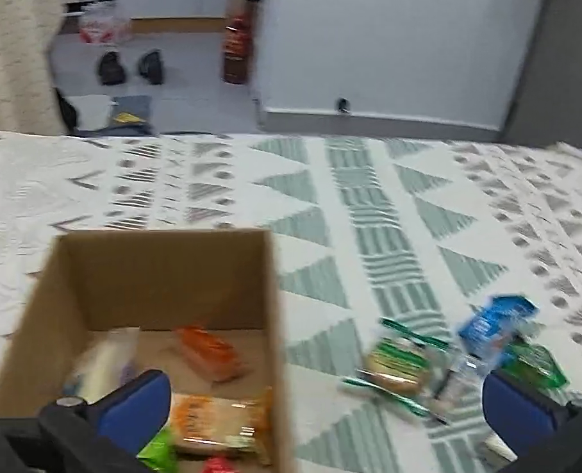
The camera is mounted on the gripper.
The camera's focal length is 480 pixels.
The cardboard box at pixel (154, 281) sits 33.2 centimetres from the camera.
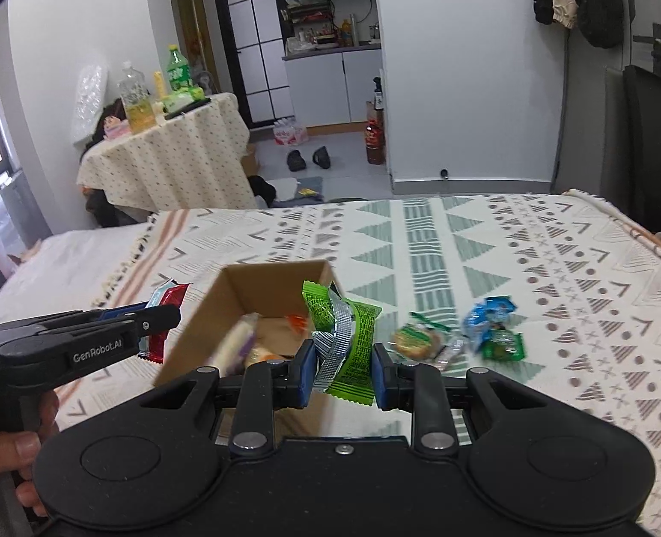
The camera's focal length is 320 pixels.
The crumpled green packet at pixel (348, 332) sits 13.3 centimetres from the camera.
